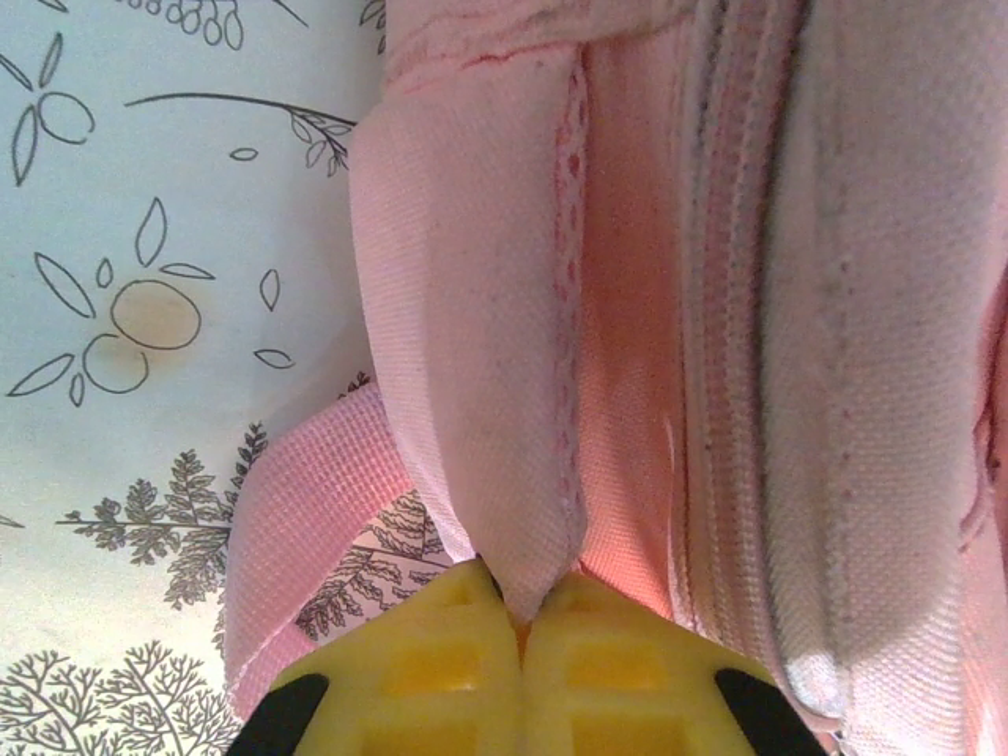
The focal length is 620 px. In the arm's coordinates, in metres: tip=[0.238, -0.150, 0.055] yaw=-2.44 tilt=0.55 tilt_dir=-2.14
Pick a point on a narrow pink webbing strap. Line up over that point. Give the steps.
Narrow pink webbing strap: pixel (323, 479)
Going straight down, the gripper lands at: (415, 491)
Gap right in the image ≈ -0.020 m
Gap up in the image ≈ 0.010 m
Image right, in the arm's axes = (cos(yaw), sin(yaw)) = (cos(-2.44), sin(-2.44)) = (-0.764, -0.645)
Image up, in the arm's axes = (-sin(yaw), cos(yaw)) = (0.645, -0.764)
Move = gap right × image right + gap up × image up = -0.020 × (-0.764, -0.645) + 0.010 × (0.645, -0.764) = (0.022, 0.005) m
New position = tip + move = (0.238, -0.150) + (0.022, 0.005) = (0.260, -0.145) m
Distance to move = √(0.022² + 0.005²) = 0.023 m
Lined up before the move (within 0.02 m)? 0.023 ≥ 0.02, so no
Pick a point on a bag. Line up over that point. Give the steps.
Bag: pixel (681, 244)
Going straight down, the gripper lands at: (415, 491)
Gap right in the image ≈ 0.019 m
Gap up in the image ≈ 0.053 m
Image right, in the arm's axes = (cos(yaw), sin(yaw)) = (cos(-2.44), sin(-2.44)) = (-0.764, -0.645)
Image up, in the arm's axes = (-sin(yaw), cos(yaw)) = (0.645, -0.764)
Move = gap right × image right + gap up × image up = 0.019 × (-0.764, -0.645) + 0.053 × (0.645, -0.764) = (0.020, -0.053) m
New position = tip + move = (0.238, -0.150) + (0.020, -0.053) = (0.258, -0.203) m
Distance to move = √(0.020² + (-0.053)²) = 0.057 m
Lined up before the move (within 0.02 m)? 0.057 ≥ 0.02, so no
